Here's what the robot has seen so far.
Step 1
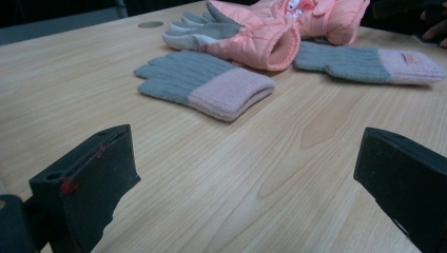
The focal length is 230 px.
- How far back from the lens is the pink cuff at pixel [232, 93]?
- 218 mm
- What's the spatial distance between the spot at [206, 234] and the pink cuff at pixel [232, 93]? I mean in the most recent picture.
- 130 mm
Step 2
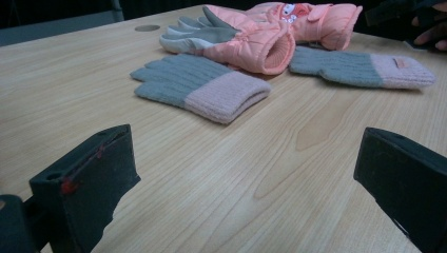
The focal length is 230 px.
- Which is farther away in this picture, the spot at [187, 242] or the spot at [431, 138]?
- the spot at [431, 138]
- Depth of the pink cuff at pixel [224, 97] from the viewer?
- 220 mm
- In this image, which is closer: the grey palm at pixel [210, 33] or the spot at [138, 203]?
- the spot at [138, 203]
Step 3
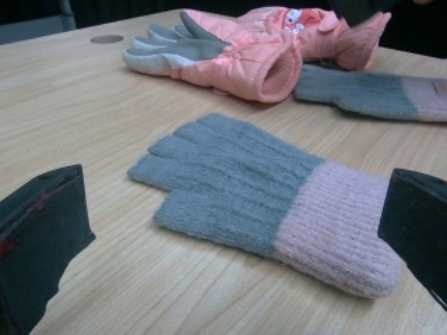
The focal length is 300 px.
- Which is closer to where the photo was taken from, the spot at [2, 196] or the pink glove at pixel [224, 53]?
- the spot at [2, 196]
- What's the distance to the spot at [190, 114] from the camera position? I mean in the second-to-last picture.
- 223 mm
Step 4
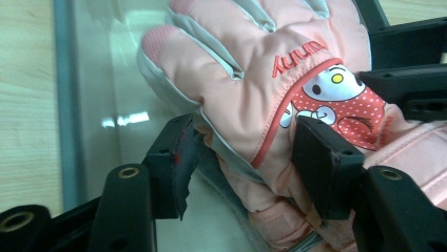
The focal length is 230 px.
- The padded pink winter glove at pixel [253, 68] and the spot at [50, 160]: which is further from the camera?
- the spot at [50, 160]
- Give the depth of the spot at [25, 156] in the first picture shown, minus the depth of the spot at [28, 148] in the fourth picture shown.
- 30 mm
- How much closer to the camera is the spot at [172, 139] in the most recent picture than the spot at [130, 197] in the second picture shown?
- 70 mm
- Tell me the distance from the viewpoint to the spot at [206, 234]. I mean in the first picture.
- 128 mm
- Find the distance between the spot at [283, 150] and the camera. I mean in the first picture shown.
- 179 mm
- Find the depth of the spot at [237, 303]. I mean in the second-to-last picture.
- 134 mm
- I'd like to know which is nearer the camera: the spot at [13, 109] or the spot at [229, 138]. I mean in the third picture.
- the spot at [229, 138]
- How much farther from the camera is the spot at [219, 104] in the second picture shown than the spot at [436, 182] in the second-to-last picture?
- 131 mm
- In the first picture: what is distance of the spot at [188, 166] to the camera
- 168 mm
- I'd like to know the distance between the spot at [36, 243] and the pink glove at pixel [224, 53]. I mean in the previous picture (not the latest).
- 255 mm
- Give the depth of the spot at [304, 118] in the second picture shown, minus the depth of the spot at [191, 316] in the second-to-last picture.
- 89 mm
